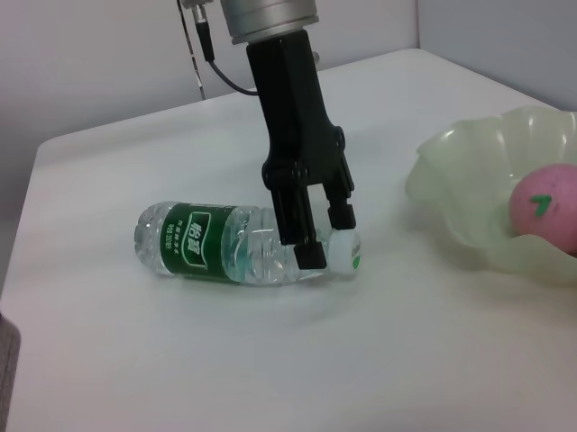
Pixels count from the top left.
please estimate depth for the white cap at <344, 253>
39.0 cm
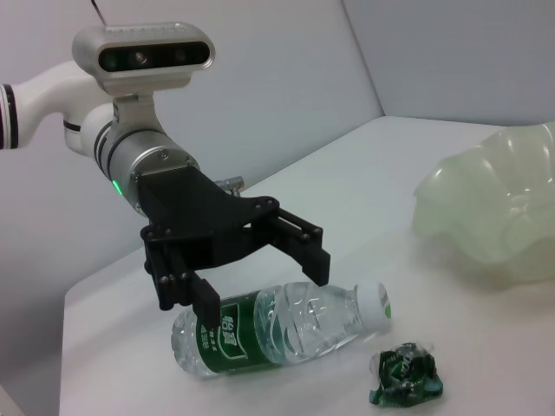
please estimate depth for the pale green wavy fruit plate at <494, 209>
47.9 cm
